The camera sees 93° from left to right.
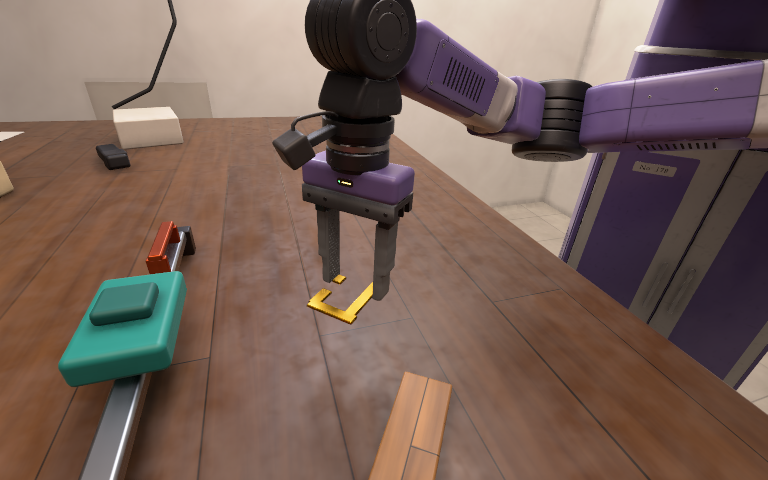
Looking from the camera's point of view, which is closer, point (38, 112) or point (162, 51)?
point (162, 51)

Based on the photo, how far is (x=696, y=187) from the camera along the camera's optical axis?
0.81 metres

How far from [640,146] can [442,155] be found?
1.99 metres

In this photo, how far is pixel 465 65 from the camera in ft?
1.23

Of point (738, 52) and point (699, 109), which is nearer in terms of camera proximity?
point (699, 109)

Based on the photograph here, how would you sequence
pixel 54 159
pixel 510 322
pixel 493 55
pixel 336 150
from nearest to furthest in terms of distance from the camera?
pixel 336 150 < pixel 510 322 < pixel 54 159 < pixel 493 55

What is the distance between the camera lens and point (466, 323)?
54.6 centimetres

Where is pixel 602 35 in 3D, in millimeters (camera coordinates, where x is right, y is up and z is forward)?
(1330, 1245, 2227)

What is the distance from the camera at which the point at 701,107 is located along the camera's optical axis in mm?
390

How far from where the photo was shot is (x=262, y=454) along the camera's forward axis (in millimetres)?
367

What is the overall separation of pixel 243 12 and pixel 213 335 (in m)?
1.73

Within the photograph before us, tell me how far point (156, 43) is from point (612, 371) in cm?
206.1

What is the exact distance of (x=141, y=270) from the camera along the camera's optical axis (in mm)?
623

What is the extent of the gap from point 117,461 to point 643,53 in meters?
1.06

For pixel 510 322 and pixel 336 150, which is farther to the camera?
pixel 510 322

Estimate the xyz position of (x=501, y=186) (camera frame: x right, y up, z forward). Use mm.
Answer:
(857, 390, 2669)

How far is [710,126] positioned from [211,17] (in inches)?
75.92

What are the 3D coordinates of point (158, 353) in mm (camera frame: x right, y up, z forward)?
(-222, -112, 360)

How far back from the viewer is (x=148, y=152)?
3.823 feet

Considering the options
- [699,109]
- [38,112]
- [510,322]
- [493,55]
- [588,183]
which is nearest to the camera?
[699,109]

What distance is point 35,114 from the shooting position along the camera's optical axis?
1.64 metres

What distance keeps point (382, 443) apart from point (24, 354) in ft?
1.52

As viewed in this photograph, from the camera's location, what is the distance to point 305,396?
1.398ft
